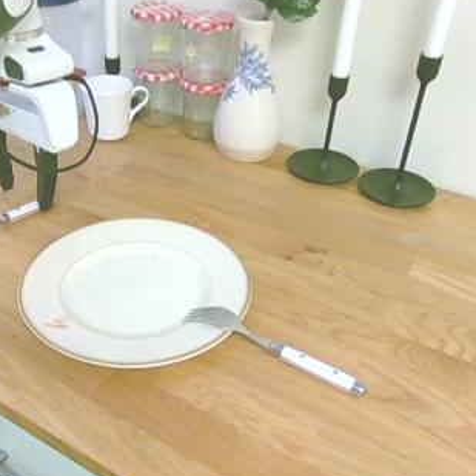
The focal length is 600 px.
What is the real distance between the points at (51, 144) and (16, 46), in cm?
11.0
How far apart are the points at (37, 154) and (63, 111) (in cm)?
7.6
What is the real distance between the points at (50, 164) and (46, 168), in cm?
0.7
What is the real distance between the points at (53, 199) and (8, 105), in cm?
12.8
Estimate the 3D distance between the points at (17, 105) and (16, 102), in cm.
0.4
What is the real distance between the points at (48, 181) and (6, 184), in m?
0.101
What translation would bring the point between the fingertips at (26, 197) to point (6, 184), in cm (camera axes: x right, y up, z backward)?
-3.1, 2.1, -1.5
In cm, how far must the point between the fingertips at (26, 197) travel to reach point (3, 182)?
4.2
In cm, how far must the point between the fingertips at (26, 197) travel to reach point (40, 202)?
5.2
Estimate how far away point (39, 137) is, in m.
0.701
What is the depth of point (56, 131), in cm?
68.1
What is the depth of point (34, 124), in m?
0.697
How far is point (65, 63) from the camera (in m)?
0.670
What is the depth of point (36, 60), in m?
0.656
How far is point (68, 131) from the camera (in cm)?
69.2
